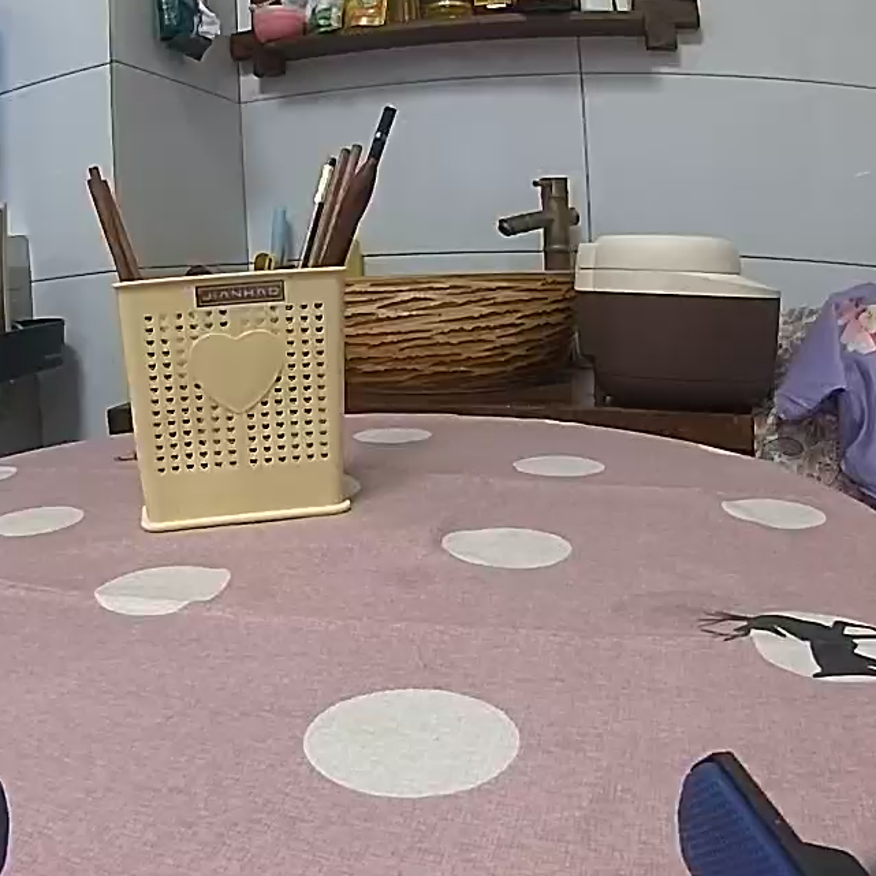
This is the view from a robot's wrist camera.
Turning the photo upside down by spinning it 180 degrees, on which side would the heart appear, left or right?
right

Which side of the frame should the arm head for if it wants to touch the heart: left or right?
left

